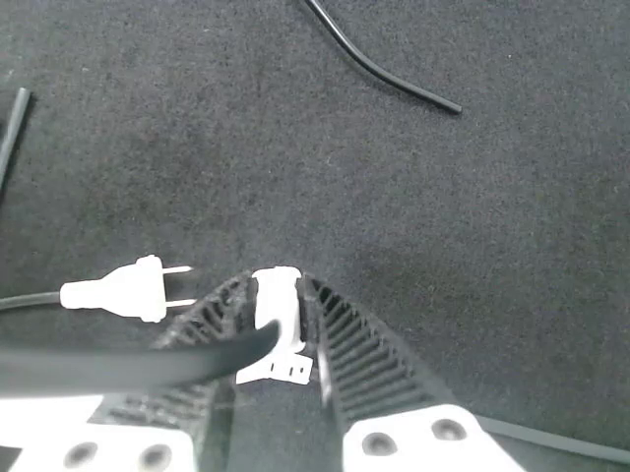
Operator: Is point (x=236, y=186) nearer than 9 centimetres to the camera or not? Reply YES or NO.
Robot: NO
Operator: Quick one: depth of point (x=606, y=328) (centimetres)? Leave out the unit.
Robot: 17.7
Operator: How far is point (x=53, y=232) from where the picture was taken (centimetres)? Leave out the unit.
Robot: 18.1
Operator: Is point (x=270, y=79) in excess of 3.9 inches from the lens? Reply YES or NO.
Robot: YES
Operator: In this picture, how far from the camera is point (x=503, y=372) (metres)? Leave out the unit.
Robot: 0.174
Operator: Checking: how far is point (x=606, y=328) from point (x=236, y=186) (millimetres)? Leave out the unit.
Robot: 159
